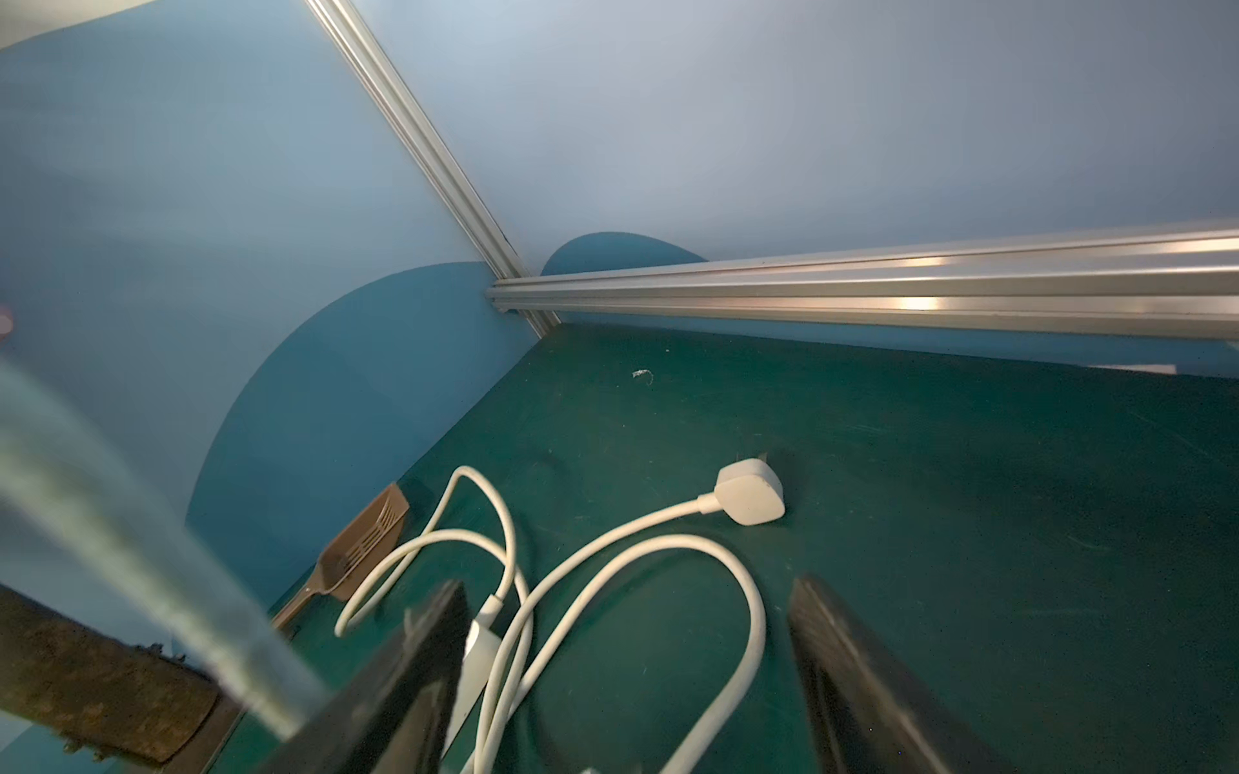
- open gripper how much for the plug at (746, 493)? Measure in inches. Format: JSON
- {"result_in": 1.4}
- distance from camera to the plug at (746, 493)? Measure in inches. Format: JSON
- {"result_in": 10.0}
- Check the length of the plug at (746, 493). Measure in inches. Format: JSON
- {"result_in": 2.1}
